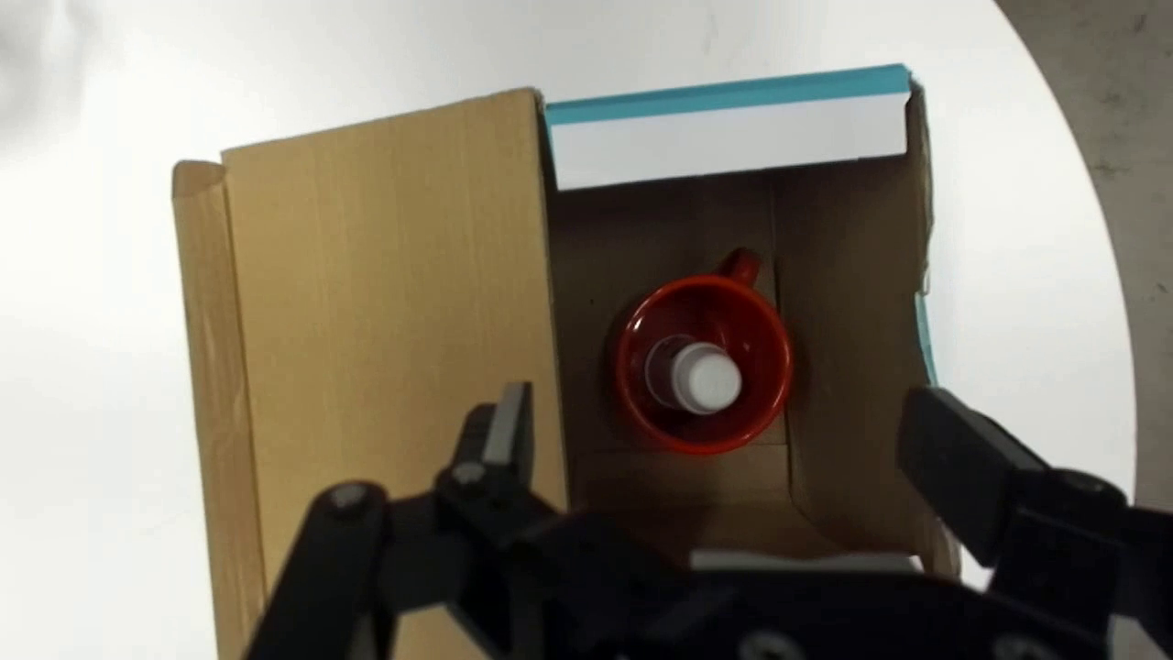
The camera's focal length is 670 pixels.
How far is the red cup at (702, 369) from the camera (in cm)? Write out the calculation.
Real span ≈ 9.2 cm
Edge pixels: (671, 281), (731, 448)
Span in pixels = √((731 - 671)² + (448 - 281)²) = 177 px
Depth = focal length × real span / span in pixels = 670 × 9.2 / 177 = 34.8 cm
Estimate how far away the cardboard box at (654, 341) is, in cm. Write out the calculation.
Real span ≈ 30.1 cm
Edge pixels: (195, 394), (916, 311)
Span in pixels = √((916 - 195)² + (394 - 311)²) = 726 px
Depth = focal length × real span / span in pixels = 670 × 30.1 / 726 = 27.8 cm
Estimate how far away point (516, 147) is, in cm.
25.4
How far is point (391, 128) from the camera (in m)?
0.265
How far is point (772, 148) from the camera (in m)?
0.253
